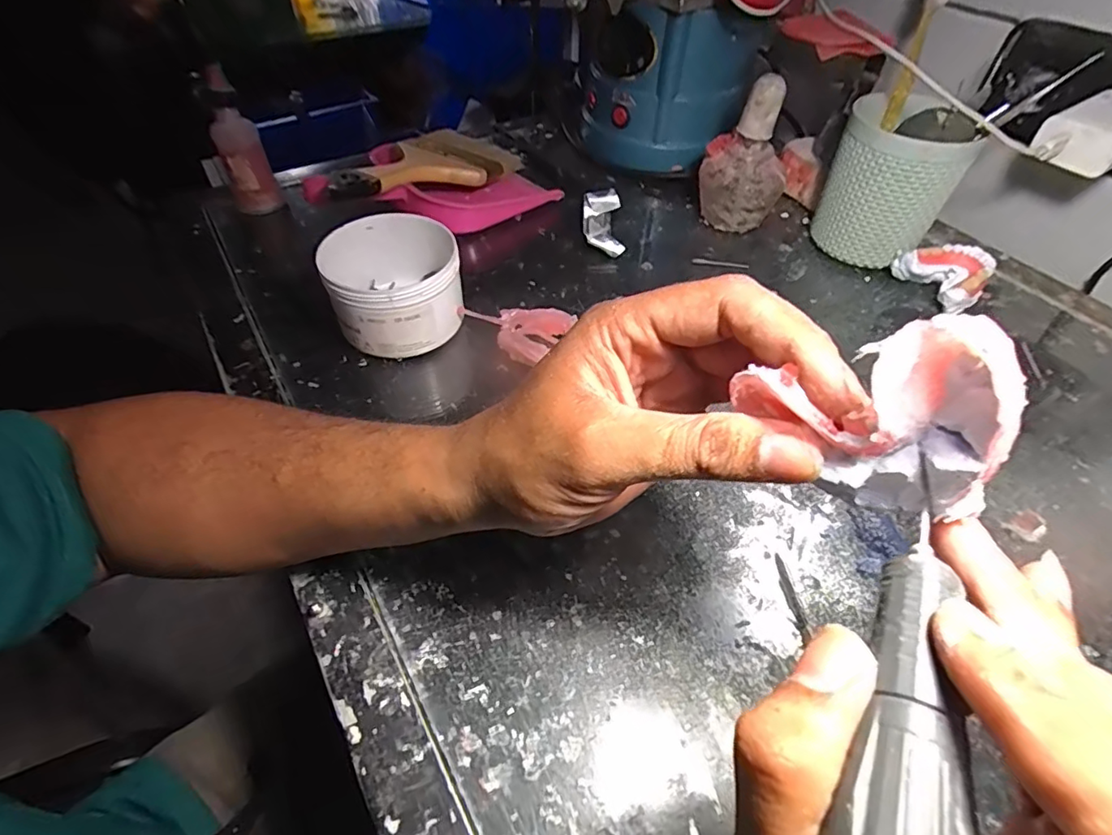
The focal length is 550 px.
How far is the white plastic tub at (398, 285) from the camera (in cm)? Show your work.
Endpoints: (315, 263), (459, 263)
True size ≈ 10.4 cm
Size in pixels = 459 - 315 = 144 px
Depth = focal length · true size / size in pixels = 550 · 10.4 / 144 = 39.7 cm
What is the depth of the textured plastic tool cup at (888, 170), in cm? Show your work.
Endpoints: (885, 92), (816, 245)
True size ≈ 13.7 cm
Size in pixels = √((885 - 816)² + (245 - 92)²) = 168 px
Depth = focal length · true size / size in pixels = 550 · 13.7 / 168 = 44.9 cm
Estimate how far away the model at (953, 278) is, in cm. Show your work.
Endpoints: (889, 268), (996, 268)
True size ≈ 8.6 cm
Size in pixels = 996 - 889 = 107 px
Depth = focal length · true size / size in pixels = 550 · 8.6 / 107 = 44.2 cm
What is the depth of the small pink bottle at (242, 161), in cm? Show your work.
Endpoints: (223, 107), (264, 214)
True size ≈ 10.4 cm
Size in pixels = √((264 - 223)² + (214 - 107)²) = 115 px
Depth = focal length · true size / size in pixels = 550 · 10.4 / 115 = 49.7 cm
